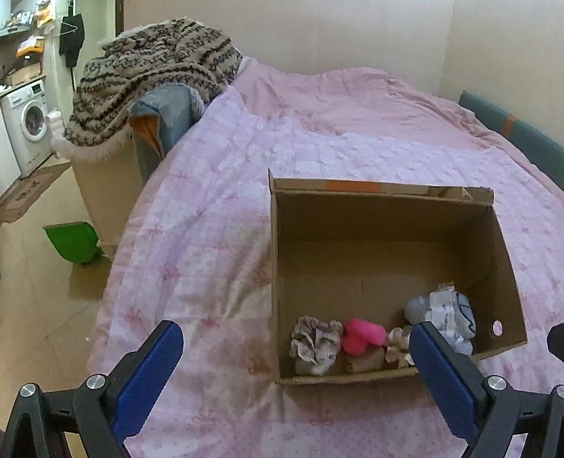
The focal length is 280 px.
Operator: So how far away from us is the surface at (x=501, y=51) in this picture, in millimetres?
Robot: Roughly 962 millimetres.
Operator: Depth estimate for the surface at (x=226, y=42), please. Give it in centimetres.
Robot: Roughly 88.9 centimetres.
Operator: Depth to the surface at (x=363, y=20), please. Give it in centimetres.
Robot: Roughly 133.4 centimetres.
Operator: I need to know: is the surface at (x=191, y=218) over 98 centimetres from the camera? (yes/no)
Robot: No.
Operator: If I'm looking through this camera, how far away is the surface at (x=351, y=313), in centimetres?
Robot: Roughly 32.5 centimetres.
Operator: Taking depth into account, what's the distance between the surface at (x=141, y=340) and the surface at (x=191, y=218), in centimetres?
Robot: Roughly 20.7 centimetres.
